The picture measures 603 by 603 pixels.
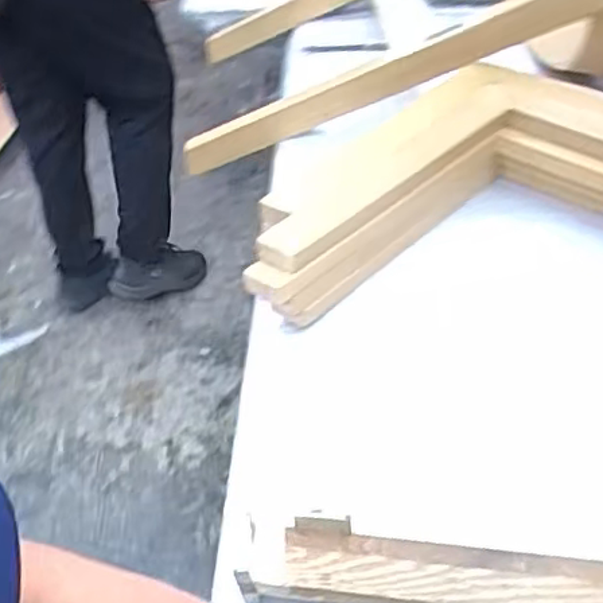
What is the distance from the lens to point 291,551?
0.617 metres

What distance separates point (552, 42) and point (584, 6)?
0.214 ft

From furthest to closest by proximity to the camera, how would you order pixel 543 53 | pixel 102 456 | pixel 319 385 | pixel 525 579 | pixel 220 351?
pixel 220 351 > pixel 102 456 > pixel 543 53 > pixel 319 385 > pixel 525 579

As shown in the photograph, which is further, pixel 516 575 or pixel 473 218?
pixel 473 218

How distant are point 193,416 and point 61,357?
41.0cm

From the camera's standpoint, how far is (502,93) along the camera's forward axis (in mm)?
1044

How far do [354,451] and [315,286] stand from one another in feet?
0.689

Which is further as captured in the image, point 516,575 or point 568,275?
point 568,275

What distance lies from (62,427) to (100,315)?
1.286 ft

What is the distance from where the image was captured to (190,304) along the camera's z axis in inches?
83.17

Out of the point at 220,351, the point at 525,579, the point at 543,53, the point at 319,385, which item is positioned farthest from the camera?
the point at 220,351

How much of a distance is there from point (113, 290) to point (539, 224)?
4.195 ft

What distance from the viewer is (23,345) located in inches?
80.87

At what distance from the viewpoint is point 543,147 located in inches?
39.08

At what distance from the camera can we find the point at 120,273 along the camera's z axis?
6.559 feet

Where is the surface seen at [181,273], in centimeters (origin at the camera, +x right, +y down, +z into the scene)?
(-32.4, -7.4, 207.3)

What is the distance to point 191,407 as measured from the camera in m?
1.780

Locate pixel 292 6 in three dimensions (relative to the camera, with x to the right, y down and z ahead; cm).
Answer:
(-1.8, -61.4, 158.3)

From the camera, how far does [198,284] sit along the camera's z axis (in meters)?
2.128

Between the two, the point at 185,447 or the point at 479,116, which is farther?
the point at 185,447

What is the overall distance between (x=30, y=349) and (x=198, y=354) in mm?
473

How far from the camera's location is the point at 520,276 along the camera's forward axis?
1.035 m

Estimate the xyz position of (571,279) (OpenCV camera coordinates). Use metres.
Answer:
(0.350, -0.029, 1.018)
